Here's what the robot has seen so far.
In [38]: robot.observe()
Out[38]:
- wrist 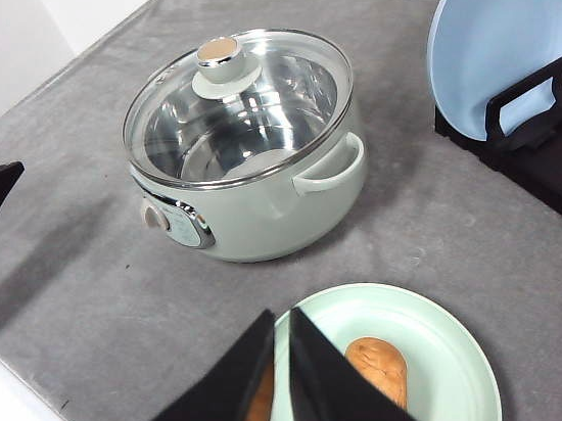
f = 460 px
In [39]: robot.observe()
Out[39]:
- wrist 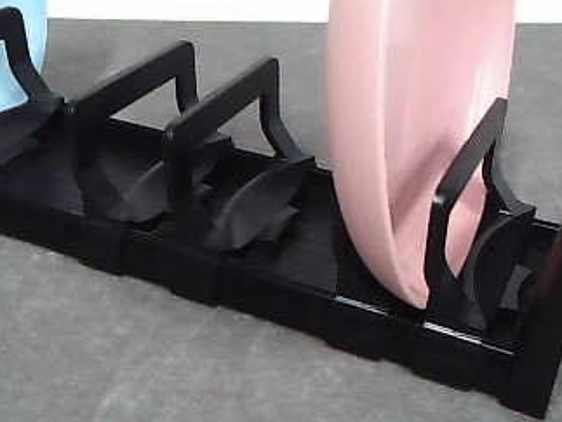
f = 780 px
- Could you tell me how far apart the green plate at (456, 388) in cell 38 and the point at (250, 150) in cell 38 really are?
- Approximately 0.36 m.
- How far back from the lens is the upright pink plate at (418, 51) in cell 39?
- Its depth is about 0.35 m.
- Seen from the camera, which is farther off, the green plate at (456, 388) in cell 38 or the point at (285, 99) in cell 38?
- That's the point at (285, 99) in cell 38.
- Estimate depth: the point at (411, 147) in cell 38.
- About 0.56 m.
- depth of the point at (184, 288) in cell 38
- Depth: 0.50 m.
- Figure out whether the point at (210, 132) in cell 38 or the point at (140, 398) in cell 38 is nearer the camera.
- Looks like the point at (140, 398) in cell 38.
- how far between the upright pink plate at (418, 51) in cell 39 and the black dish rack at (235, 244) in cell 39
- Approximately 0.12 m.
